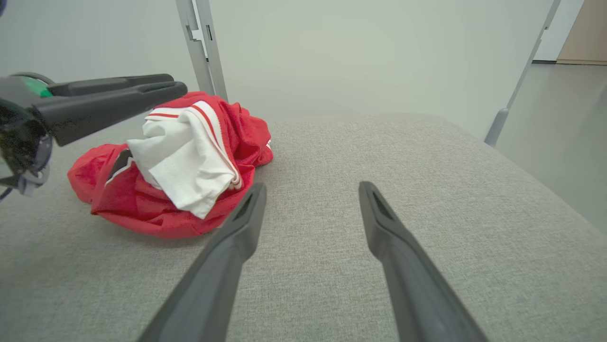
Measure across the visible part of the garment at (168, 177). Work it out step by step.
True size ≈ 16.8 cm
Endpoints: (106, 218), (260, 119)
Size in the image = √((260 - 106)² + (218 - 119)²) = 183 px
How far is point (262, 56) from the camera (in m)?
0.649
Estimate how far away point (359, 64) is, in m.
0.686
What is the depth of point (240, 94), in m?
0.704
